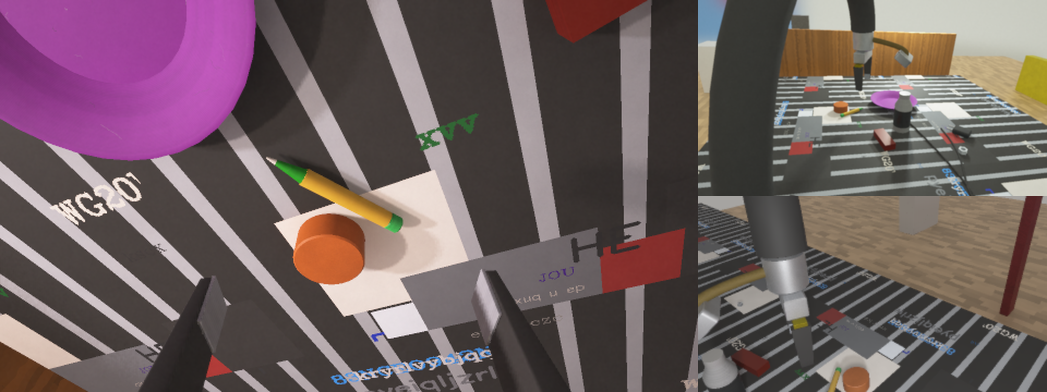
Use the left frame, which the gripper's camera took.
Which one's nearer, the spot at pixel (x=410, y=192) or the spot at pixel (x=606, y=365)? spot at pixel (x=410, y=192)
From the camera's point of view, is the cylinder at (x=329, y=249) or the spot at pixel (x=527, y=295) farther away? spot at pixel (x=527, y=295)
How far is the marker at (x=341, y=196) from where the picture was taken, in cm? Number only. 22
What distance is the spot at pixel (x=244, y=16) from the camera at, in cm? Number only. 16
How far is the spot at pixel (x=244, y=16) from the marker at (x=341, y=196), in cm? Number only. 11
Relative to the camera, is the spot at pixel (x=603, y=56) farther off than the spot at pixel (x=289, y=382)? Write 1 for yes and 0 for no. 0
